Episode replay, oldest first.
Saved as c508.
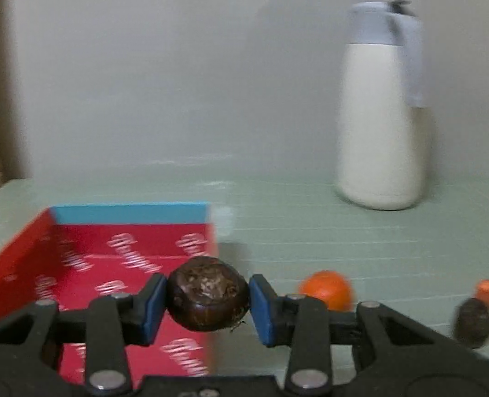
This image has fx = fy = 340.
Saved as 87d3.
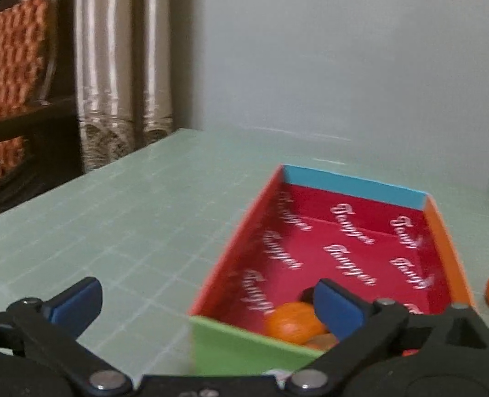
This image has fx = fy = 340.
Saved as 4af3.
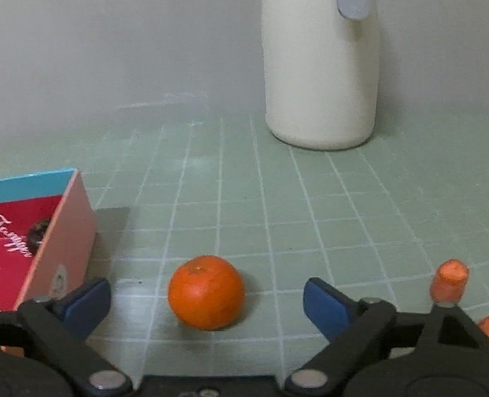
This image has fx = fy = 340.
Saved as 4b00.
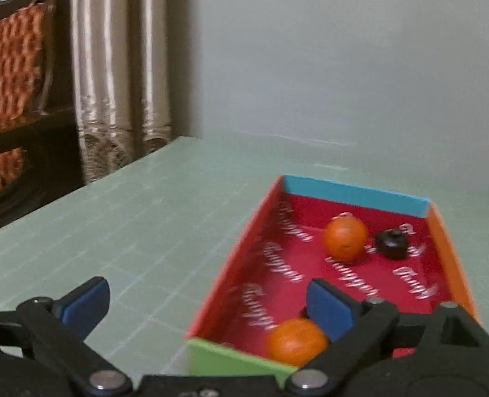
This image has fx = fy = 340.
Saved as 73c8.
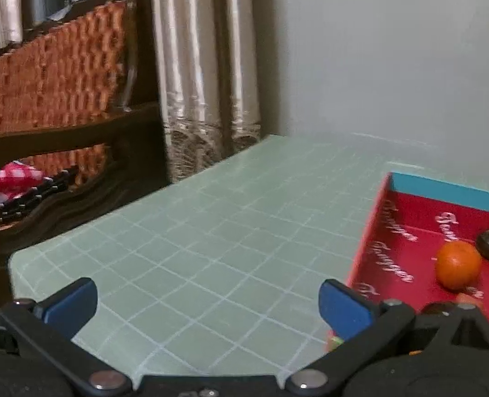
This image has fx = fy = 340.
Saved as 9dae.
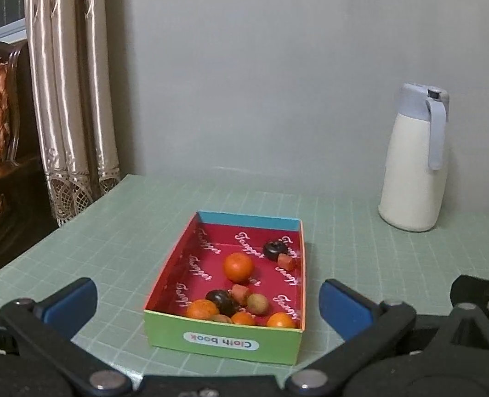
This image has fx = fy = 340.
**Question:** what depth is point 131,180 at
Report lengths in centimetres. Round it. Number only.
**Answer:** 81

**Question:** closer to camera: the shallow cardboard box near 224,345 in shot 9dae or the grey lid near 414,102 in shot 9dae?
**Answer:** shallow cardboard box

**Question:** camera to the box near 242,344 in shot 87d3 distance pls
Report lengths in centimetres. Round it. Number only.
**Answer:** 15

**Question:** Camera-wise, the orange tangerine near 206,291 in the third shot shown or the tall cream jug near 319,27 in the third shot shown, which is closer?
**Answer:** orange tangerine

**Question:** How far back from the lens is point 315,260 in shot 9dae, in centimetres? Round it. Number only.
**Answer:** 53

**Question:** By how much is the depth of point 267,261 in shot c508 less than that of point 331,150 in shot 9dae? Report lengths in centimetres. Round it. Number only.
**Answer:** 41

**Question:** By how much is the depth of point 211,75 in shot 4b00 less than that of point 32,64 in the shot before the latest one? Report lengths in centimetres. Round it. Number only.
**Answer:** 36

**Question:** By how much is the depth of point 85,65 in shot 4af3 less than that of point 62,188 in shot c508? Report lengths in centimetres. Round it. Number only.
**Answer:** 9

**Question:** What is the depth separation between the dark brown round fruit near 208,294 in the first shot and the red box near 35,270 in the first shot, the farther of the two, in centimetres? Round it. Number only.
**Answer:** 14

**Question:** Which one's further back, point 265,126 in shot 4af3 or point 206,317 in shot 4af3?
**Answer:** point 265,126 in shot 4af3

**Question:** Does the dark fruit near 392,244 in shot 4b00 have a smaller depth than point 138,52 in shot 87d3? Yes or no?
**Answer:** yes

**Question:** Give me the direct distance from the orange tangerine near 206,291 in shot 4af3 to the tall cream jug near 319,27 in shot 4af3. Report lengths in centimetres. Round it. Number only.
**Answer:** 25

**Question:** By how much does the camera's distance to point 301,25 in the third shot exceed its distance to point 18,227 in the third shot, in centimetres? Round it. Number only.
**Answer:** 5

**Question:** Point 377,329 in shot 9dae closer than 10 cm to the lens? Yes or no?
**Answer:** yes

